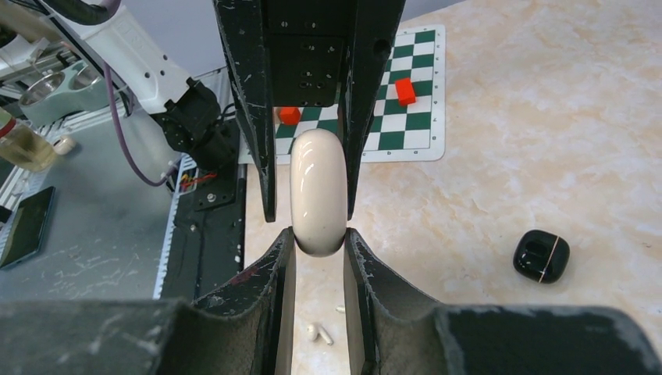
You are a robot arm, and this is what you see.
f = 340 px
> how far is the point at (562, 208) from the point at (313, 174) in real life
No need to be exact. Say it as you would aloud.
Fourteen inches.
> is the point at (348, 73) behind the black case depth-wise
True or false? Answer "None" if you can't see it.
False.
